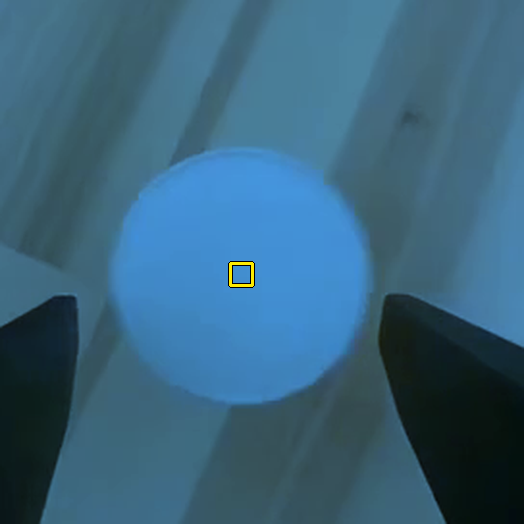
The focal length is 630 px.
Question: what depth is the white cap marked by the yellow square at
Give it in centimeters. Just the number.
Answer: 11.3

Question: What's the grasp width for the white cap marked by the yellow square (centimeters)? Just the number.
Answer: 4.7

